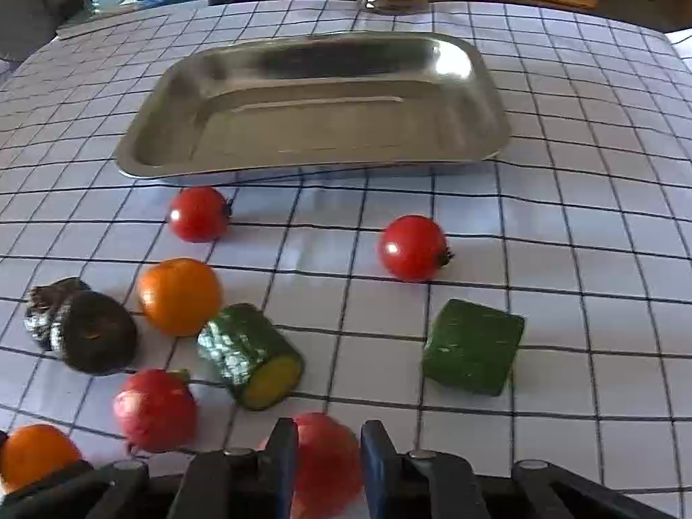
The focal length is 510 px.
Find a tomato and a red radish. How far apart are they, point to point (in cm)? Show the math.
Tomato: at (414, 250), depth ≈ 24.0 cm
Red radish: at (328, 482), depth ≈ 17.0 cm
Offset across the image ≈ 9.8 cm
Depth offset = 24.0 - 17.0 = 7.0 cm
Distance = √(offset across the image² + depth offset²) = √(9.8² + 7.0²) = 12.0 cm
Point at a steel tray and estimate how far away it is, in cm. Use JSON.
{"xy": [287, 105], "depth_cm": 37.7}
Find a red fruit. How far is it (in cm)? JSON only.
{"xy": [155, 408], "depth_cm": 19.2}
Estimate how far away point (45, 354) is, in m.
0.253
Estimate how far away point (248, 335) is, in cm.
20.7
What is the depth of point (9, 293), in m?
0.285
